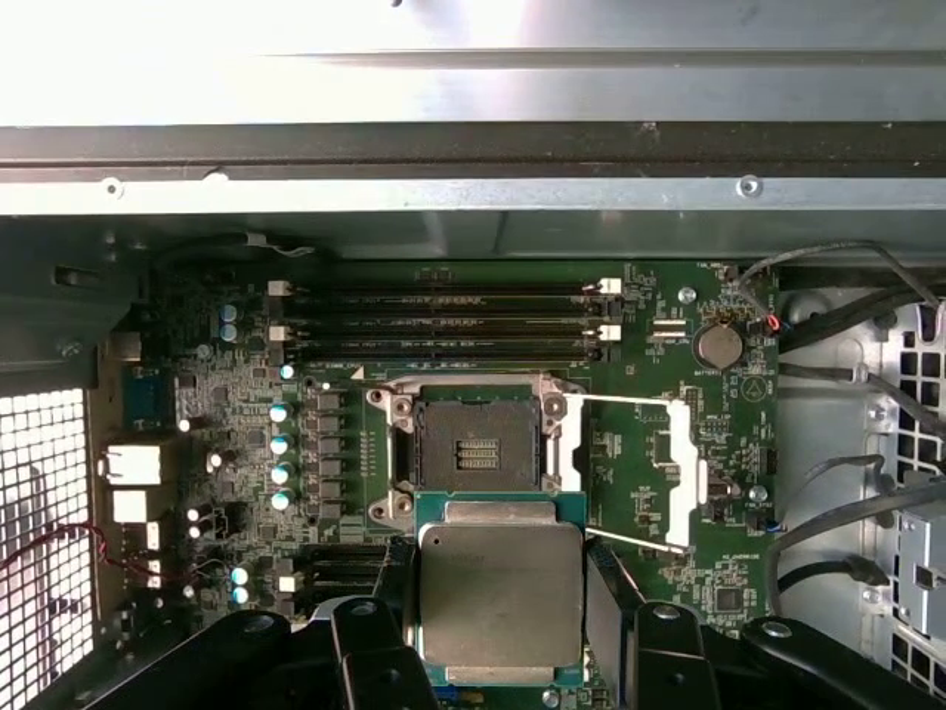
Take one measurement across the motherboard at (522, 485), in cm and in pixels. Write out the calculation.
Real size ≈ 28.8 cm
Opposite edges: (173, 485), (773, 485)
Size in pixels = 773 - 173 = 600 px
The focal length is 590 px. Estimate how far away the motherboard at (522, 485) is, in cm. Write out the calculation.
Depth = focal length · real size / size in pixels = 590 · 28.8 / 600 = 28.3 cm
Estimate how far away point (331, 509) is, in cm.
27.5
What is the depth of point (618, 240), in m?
0.23
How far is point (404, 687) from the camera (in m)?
0.08
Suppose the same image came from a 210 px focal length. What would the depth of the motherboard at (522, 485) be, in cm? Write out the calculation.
Depth = focal length · real size / size in pixels = 210 · 28.8 / 600 = 10.1 cm
